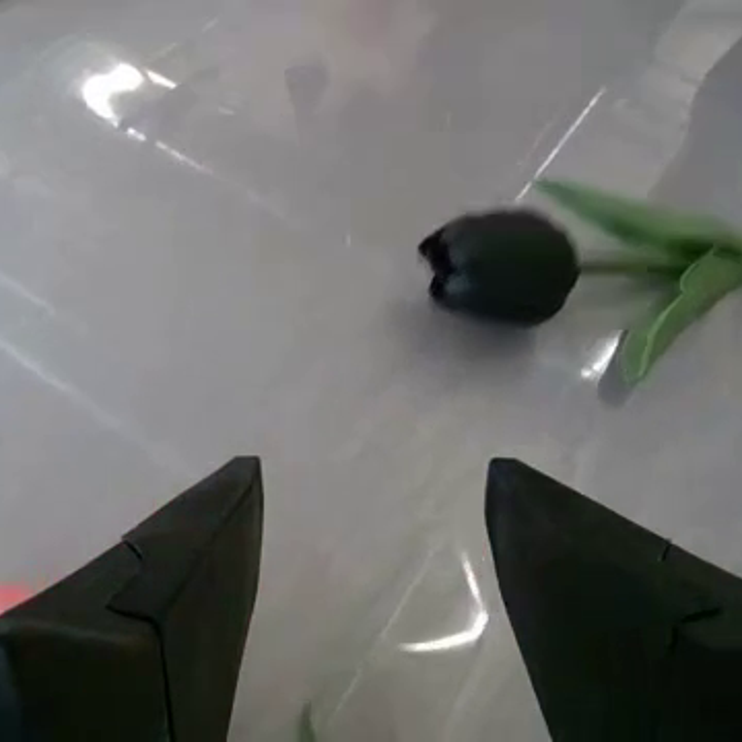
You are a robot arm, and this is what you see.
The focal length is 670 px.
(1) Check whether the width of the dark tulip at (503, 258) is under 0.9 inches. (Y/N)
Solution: N
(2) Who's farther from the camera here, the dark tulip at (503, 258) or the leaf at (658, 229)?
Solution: The more distant is the leaf.
